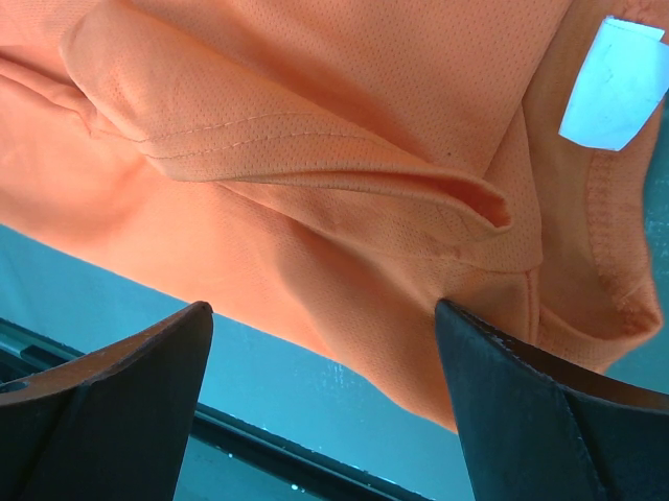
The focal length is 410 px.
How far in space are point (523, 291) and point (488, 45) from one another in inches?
2.66

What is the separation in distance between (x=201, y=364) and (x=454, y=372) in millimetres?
83

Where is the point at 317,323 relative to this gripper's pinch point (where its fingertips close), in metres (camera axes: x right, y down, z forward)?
(-0.003, 0.007, 0.010)

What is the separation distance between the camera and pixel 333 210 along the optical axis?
0.133m

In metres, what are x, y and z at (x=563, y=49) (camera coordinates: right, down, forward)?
(0.056, -0.050, 0.098)

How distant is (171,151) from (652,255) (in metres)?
0.136

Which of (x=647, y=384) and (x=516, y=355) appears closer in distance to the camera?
(x=516, y=355)

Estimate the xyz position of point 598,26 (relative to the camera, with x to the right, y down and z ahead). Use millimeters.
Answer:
(61, -53, 94)

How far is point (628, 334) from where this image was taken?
117 mm

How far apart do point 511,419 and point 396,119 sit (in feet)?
0.274

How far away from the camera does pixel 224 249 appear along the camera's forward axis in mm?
177

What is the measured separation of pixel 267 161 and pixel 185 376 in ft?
0.221

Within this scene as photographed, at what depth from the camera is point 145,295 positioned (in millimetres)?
247

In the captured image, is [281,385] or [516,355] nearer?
[516,355]

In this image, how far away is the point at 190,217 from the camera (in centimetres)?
17.9

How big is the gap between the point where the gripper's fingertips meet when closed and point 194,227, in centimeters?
7.3

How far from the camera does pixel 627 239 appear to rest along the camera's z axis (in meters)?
0.109

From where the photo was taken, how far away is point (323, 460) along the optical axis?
24.1 cm

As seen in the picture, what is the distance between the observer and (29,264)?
31.0 cm

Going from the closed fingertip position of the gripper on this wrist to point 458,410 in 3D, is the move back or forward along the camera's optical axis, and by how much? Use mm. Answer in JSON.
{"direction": "back", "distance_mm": 23}

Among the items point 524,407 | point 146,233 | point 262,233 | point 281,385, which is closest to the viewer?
point 524,407

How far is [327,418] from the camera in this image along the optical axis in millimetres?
213

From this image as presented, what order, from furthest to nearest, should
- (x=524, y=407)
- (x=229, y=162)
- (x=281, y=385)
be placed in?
(x=281, y=385)
(x=229, y=162)
(x=524, y=407)

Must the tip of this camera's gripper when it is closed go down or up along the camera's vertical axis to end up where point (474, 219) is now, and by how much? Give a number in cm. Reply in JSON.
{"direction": "up", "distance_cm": 2.9}

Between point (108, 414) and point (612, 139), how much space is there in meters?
0.130

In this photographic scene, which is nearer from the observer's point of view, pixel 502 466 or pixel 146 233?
pixel 502 466

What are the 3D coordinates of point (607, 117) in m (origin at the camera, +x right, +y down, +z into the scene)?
(0.067, -0.034, 0.100)
